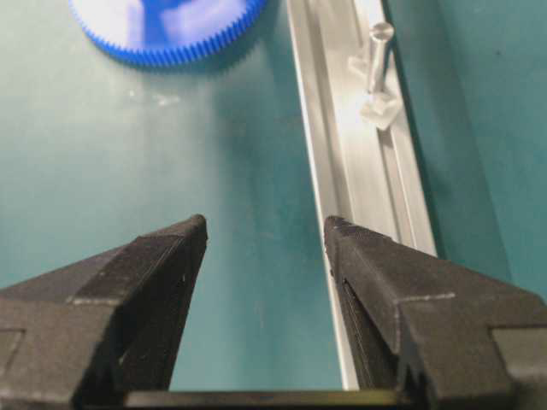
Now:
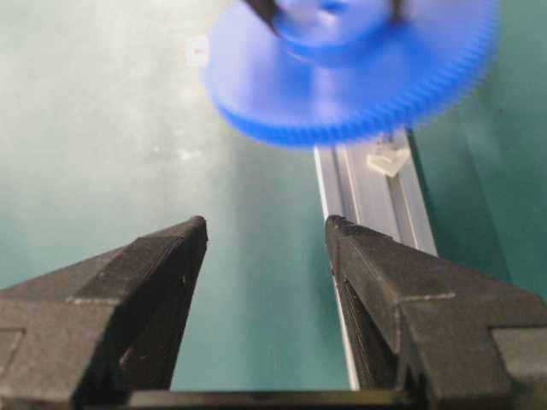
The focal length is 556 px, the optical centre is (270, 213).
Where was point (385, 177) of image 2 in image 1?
[376, 130]
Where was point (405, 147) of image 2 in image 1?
[397, 96]
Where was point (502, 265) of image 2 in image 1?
[493, 222]
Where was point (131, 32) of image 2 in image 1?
out of view
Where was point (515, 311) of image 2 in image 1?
on the gripper
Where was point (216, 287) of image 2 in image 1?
hidden
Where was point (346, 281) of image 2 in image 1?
on the gripper
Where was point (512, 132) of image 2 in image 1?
[509, 78]
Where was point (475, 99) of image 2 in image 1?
[472, 40]
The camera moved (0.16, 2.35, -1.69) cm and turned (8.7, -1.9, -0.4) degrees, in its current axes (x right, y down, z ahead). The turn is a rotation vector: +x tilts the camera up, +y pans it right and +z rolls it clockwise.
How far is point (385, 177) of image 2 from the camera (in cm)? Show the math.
In image 1: (376, 130)
Lens distortion: small
Without the rotation = (376, 130) rotated by (-8.7, 1.9, 0.4) degrees = (394, 216)
Disparity in y = 216 - 177 = 39 px
Pixels from centre = 216 - 213 = 3 px
Depth = (focal length * move down - pixels from centre * move ahead) / disparity = (556 * 2.35 - 3 * (-1.69)) / 39 = (1306.6 - (-5.07)) / 39 = 1311.67 / 39 = 33.6 cm
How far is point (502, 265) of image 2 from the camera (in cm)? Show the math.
In image 1: (493, 222)
Lens distortion: small
Without the rotation = (493, 222) rotated by (-8.7, 1.9, 0.4) degrees = (518, 310)
Disparity in y = 310 - 265 = 45 px
Pixels from centre = 310 - 213 = 97 px
Depth = (focal length * move down - pixels from centre * move ahead) / disparity = (556 * 2.35 - 97 * (-1.69)) / 45 = (1306.6 - (-163.93)) / 45 = 1470.53 / 45 = 32.7 cm
